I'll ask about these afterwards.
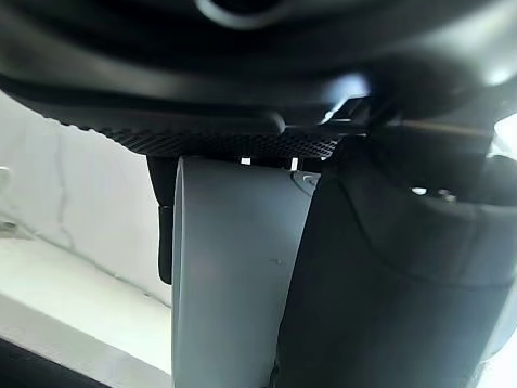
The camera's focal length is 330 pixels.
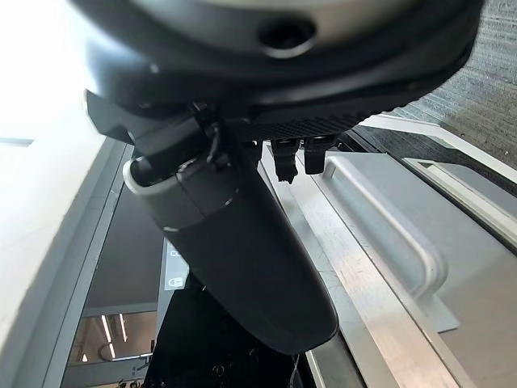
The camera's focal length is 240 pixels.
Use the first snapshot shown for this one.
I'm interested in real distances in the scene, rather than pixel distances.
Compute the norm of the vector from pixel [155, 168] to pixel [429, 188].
My estimate is 9 centimetres.
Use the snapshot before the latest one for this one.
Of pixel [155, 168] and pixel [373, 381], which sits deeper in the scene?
Pixel [155, 168] is farther.
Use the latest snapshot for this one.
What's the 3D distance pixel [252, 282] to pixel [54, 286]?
Best guess: 10 centimetres.
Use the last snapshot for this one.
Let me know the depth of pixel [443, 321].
The depth is 11 centimetres.
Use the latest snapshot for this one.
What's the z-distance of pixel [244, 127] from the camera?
Looks like 7 centimetres.
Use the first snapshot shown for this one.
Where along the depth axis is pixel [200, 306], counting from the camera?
It's 9 centimetres away.
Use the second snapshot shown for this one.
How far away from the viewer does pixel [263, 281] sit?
The depth is 7 centimetres.
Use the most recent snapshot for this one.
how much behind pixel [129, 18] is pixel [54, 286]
by 7 centimetres
